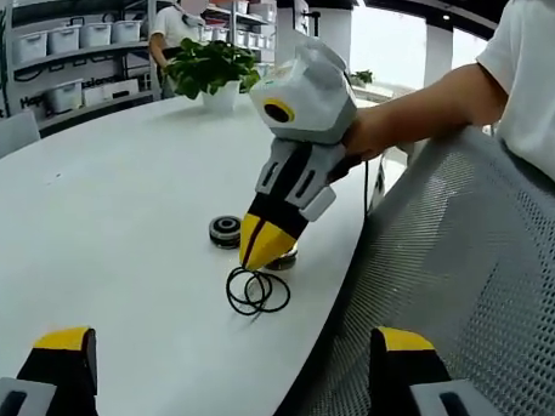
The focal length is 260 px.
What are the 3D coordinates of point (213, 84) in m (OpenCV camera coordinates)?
(-0.215, -0.438, 0.811)

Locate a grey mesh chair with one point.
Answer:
(492,283)

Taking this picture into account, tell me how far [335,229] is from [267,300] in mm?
147

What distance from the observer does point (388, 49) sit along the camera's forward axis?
426.2 centimetres

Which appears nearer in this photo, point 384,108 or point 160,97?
point 384,108

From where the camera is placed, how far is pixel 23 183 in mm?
398

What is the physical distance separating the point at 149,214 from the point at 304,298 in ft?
0.79

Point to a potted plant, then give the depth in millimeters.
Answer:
(213, 66), 781 millimeters

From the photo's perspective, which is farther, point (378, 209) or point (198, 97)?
point (198, 97)

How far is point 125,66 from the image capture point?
2.17m

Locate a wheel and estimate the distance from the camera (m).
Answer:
(222, 232), 0.282 m

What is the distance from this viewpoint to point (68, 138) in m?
0.70

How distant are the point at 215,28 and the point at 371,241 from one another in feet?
11.77

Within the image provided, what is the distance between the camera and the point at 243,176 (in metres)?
0.45

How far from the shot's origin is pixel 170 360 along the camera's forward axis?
0.17 meters

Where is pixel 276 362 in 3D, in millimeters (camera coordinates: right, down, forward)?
(2, 121, 177)

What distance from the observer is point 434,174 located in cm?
27.5

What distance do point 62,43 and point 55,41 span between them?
72 mm

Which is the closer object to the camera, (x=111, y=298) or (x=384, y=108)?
(x=111, y=298)

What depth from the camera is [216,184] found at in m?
0.41
